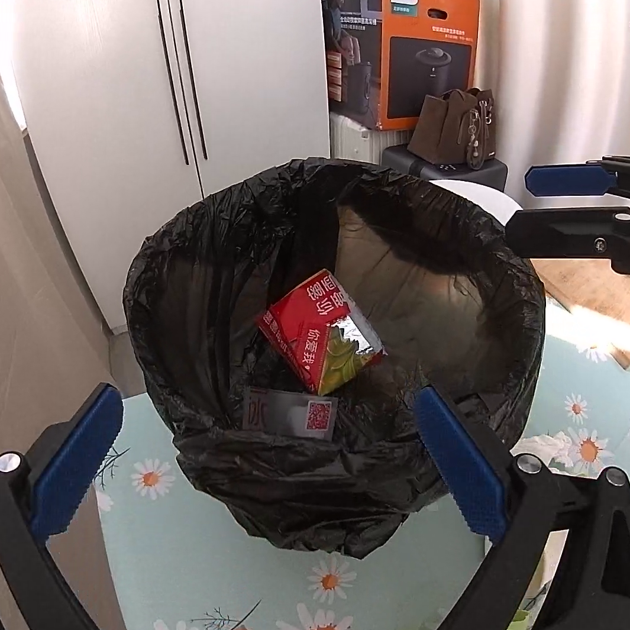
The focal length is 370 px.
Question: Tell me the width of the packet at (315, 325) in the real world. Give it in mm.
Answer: 83 millimeters

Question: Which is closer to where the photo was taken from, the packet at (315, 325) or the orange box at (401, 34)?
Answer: the packet

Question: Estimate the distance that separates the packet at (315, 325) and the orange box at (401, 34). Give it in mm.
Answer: 954 millimeters

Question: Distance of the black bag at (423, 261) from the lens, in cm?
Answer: 27.7 centimeters

